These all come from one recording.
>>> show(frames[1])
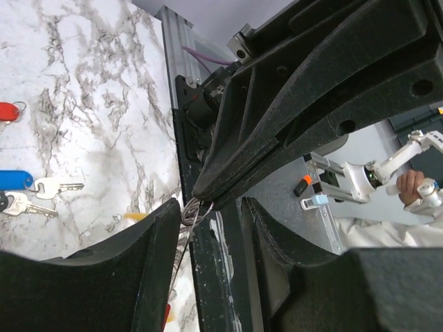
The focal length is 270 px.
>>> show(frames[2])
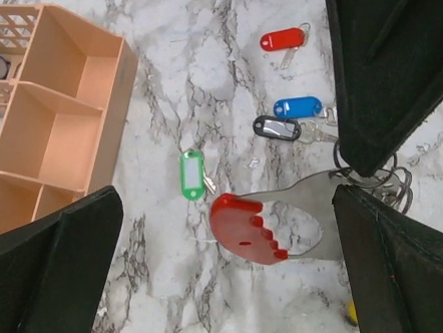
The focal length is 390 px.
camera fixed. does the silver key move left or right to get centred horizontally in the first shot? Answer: right
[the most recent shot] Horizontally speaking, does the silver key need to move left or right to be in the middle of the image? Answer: left
